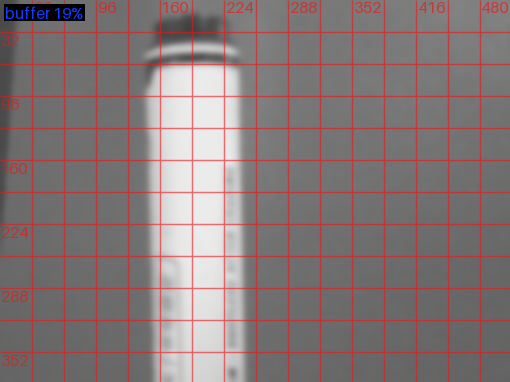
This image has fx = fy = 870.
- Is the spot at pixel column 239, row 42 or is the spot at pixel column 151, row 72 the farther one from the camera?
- the spot at pixel column 239, row 42
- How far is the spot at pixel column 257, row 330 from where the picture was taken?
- about 33.1 cm
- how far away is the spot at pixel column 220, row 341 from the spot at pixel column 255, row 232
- about 20.5 cm
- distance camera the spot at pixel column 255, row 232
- about 33.8 cm
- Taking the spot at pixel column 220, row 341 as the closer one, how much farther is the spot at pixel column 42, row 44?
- about 20.1 cm
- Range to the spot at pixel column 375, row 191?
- about 35.0 cm
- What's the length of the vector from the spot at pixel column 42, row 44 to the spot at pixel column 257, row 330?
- about 13.7 cm
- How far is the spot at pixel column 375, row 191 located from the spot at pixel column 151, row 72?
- about 22.4 cm
